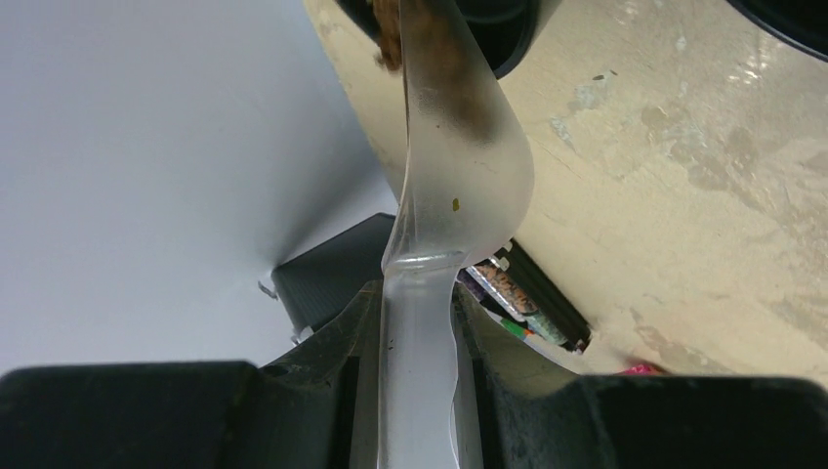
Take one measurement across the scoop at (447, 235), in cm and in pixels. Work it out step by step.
Actual size ~ 3.5 cm
Opposite edges: (391, 232), (506, 240)
Apparent size = sqrt((506 - 391)**2 + (240 - 232)**2) = 115 px
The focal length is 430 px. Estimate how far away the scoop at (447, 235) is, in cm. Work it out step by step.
Distance = focal length * actual size / apparent size = 430 * 3.5 / 115 = 13.1 cm
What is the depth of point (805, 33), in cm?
8.5
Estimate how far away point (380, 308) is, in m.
0.119
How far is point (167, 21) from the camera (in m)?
0.312
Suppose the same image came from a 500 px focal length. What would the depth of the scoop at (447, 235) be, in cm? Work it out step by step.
Distance = focal length * actual size / apparent size = 500 * 3.5 / 115 = 15.2 cm
